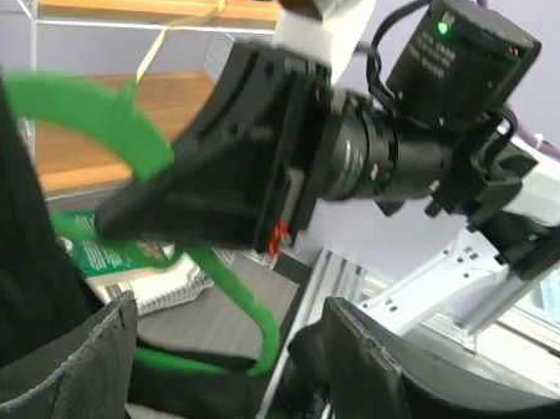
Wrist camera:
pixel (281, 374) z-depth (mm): 648
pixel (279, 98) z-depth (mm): 228
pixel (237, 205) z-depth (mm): 249
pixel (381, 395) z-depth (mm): 92
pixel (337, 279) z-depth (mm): 855
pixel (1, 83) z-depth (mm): 179
